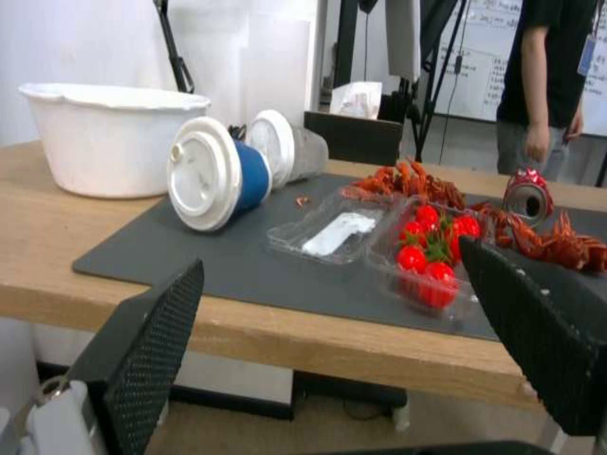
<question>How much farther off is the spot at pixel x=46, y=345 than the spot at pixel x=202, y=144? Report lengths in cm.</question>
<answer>The depth gap between the spot at pixel x=202, y=144 and the farther spot at pixel x=46, y=345 is 81.2 centimetres.</answer>
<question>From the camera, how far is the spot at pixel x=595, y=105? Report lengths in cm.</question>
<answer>The image puts the spot at pixel x=595, y=105 at a depth of 234.4 centimetres.</answer>
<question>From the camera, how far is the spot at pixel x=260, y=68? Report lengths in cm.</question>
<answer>Seen from the camera, the spot at pixel x=260, y=68 lies at a depth of 76.4 centimetres.</answer>
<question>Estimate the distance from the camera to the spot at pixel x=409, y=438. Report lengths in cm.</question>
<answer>From the lens, the spot at pixel x=409, y=438 is about 111.5 centimetres away.</answer>
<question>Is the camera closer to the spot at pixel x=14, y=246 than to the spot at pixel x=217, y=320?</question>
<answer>no</answer>
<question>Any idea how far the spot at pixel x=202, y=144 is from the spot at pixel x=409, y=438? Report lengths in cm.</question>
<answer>A string stretched from the spot at pixel x=202, y=144 to the spot at pixel x=409, y=438 would measure 113.5 centimetres.</answer>
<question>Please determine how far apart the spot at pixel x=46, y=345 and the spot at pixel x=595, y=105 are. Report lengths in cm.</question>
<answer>The spot at pixel x=46, y=345 and the spot at pixel x=595, y=105 sit about 357.9 centimetres from each other.</answer>
